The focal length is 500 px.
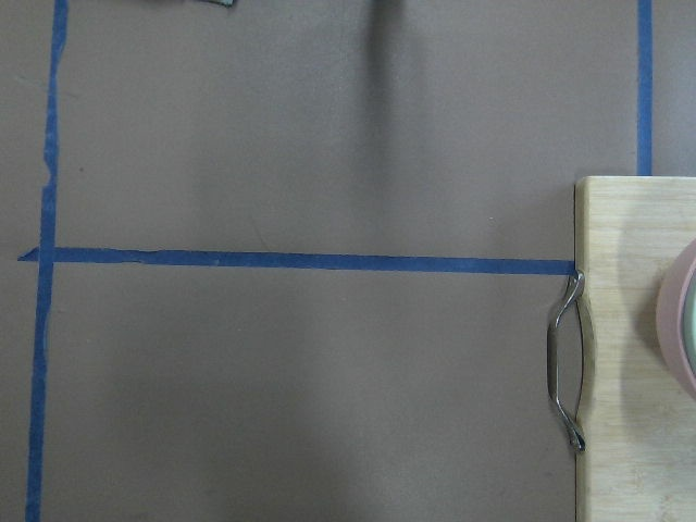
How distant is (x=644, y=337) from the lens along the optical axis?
32.1 centimetres

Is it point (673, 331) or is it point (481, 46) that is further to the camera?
point (481, 46)

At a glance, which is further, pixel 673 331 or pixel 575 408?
pixel 575 408

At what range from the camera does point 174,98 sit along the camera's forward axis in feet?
1.110

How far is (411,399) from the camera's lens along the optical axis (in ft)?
1.098

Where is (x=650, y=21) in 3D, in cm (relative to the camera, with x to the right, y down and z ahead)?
(20.8, -16.4, 34.5)

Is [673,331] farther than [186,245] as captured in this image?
No

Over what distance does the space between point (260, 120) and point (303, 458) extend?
0.227 m

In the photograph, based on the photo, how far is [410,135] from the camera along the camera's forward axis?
1.116ft

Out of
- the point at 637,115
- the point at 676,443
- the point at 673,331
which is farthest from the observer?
the point at 637,115

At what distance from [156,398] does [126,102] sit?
198 millimetres

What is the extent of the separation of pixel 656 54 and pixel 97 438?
45.7cm

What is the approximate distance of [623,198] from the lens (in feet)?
1.064

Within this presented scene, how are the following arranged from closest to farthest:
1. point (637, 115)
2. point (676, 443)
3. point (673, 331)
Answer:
point (673, 331)
point (676, 443)
point (637, 115)

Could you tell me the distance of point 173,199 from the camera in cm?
33.6

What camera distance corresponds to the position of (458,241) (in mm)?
338

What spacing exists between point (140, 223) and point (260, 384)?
0.134 m

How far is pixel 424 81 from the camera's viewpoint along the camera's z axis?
1.120 feet

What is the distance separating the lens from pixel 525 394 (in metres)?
0.336

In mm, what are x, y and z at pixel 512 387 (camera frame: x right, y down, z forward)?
(109, 86, 336)

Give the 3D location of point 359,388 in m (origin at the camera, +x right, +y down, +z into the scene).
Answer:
(0.007, 0.086, 0.334)

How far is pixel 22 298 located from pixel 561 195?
36.7 cm

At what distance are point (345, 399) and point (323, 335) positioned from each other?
4.5 centimetres
